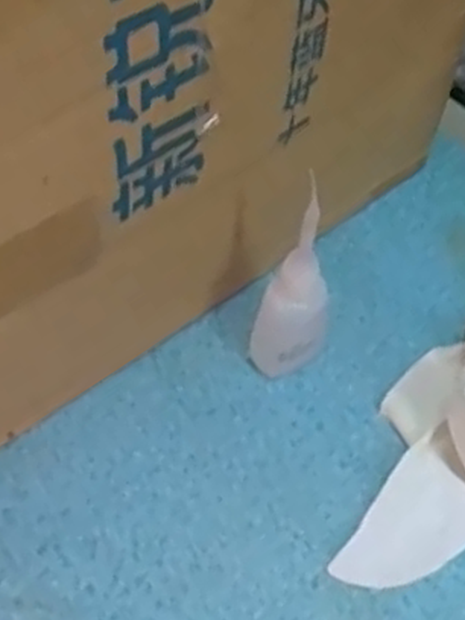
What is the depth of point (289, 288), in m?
0.356
